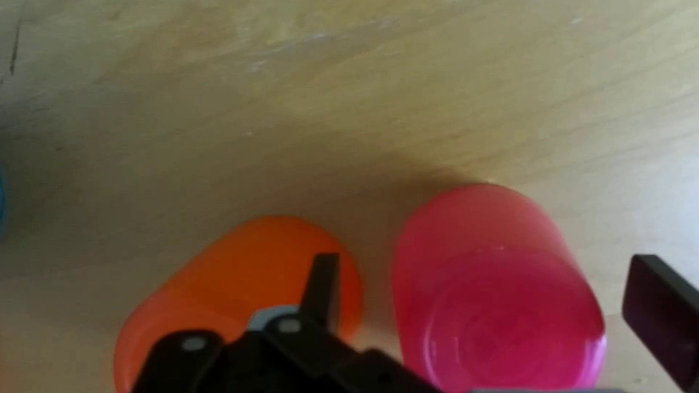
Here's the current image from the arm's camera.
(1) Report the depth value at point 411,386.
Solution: 8.7 cm, roughly.
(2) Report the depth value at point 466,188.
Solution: 21.5 cm, roughly.
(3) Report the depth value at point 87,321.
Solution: 25.5 cm, roughly.
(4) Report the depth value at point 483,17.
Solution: 21.3 cm, roughly.
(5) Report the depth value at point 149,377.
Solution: 9.8 cm, roughly.
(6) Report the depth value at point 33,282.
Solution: 25.7 cm, roughly.
